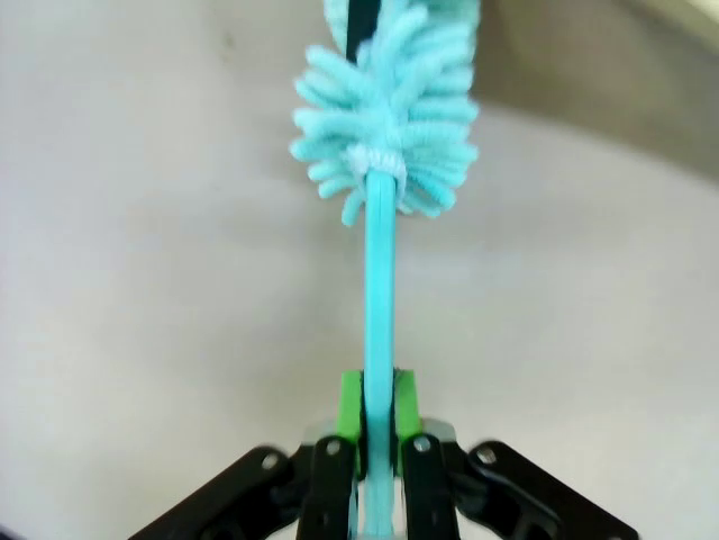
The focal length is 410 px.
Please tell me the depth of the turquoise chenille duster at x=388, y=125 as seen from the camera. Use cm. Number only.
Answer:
12.8
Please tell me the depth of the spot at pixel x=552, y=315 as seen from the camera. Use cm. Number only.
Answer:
23.7
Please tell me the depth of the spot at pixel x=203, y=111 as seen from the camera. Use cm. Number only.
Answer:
21.4
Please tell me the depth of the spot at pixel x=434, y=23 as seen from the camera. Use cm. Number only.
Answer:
12.9
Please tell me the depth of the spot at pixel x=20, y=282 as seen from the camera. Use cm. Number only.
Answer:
21.3
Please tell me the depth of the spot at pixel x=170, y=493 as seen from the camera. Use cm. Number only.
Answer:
23.1
